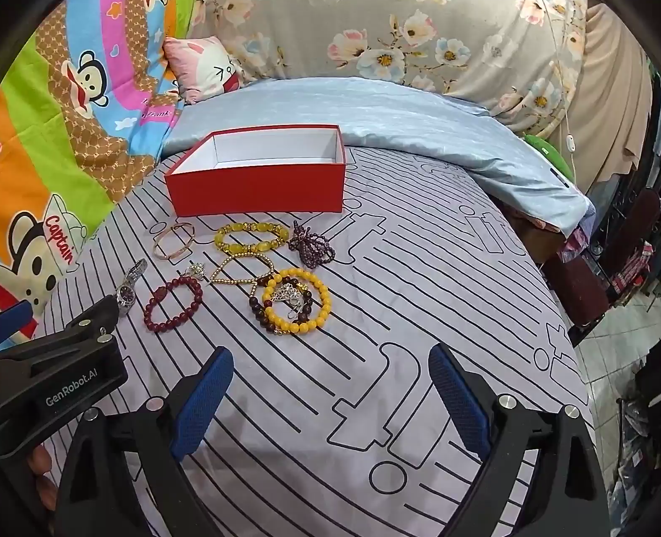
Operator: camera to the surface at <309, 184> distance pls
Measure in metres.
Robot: Approximately 0.287 m
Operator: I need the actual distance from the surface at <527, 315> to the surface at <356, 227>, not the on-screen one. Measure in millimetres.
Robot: Approximately 223 mm
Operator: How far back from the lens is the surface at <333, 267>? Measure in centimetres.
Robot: Approximately 25.7 cm
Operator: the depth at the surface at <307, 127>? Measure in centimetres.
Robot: Approximately 39.8 cm
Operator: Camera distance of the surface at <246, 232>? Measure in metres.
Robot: Approximately 0.290 m
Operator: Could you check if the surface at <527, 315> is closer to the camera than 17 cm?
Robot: No
